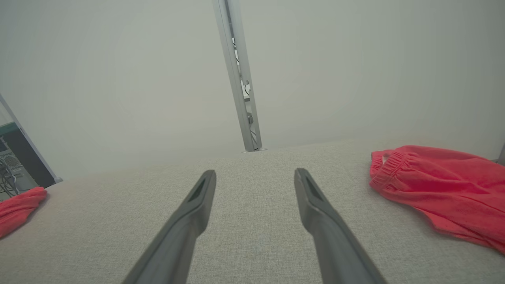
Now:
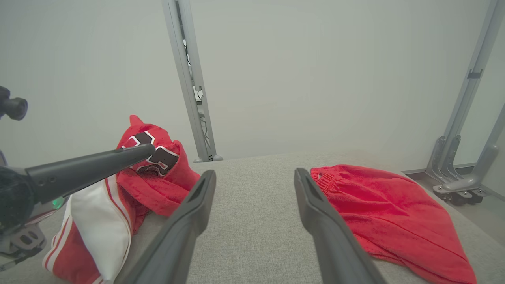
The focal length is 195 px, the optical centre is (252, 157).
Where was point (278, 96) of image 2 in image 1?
[326, 85]
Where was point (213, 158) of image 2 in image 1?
[258, 150]
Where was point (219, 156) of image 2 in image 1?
[264, 148]
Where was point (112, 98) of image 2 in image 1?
[170, 97]
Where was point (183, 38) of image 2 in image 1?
[232, 36]
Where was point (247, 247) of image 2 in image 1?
hidden
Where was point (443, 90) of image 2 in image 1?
out of view
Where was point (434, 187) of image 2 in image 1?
out of view
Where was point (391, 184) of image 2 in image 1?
[468, 164]
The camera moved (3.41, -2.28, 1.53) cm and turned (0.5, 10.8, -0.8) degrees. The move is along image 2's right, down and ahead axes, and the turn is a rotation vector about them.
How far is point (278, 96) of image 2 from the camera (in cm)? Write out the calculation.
Same point in image 1: (326, 85)
Lens distortion: small
With the camera's turn undone = (326, 85) rotated by (-0.5, -10.8, 0.8) degrees = (287, 91)
Disparity in x = 287 - 278 = 9 px, too small to triangulate
Depth: about 66.6 cm
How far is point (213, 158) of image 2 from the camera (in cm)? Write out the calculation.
Same point in image 1: (258, 150)
Lens distortion: small
With the camera's turn undone = (258, 150) rotated by (-0.5, -10.8, 0.8) degrees = (221, 151)
Disparity in x = 221 - 213 = 8 px, too small to triangulate
Depth: about 75.8 cm
